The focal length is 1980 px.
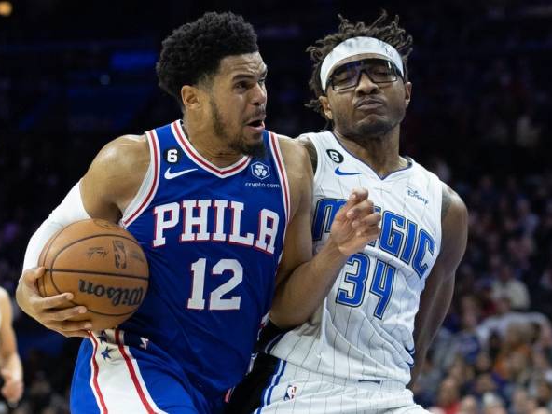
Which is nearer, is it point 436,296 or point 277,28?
point 436,296

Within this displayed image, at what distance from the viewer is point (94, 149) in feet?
107

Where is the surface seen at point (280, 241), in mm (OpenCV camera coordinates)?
(15, 120, 7000)

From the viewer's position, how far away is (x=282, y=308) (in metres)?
7.17

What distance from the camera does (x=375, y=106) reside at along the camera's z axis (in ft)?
25.1

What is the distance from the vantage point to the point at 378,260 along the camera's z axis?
739 cm

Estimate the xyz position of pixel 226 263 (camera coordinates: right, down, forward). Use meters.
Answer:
(-0.17, 0.19, 6.74)

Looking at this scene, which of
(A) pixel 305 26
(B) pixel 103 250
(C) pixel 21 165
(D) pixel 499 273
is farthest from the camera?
(A) pixel 305 26

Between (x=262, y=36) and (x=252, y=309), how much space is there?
30.6 metres

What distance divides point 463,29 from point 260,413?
30.0 m

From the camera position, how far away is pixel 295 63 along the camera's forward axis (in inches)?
1442

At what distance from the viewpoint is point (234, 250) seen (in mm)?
6761

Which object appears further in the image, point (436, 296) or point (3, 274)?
point (3, 274)

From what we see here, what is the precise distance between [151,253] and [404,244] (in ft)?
3.97

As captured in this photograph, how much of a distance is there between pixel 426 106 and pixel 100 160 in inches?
1117

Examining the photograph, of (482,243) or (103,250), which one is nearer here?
(103,250)

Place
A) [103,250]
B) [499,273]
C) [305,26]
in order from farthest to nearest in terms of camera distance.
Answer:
[305,26] → [499,273] → [103,250]

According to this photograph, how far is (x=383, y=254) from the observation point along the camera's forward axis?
7.38 m

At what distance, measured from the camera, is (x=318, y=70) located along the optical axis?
8212 millimetres

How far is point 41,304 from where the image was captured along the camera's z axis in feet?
20.7

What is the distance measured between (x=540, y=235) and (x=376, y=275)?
18.2 metres

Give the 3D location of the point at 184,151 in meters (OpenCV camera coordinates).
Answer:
(-0.32, -0.19, 6.92)

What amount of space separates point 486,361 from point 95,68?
19.0 m
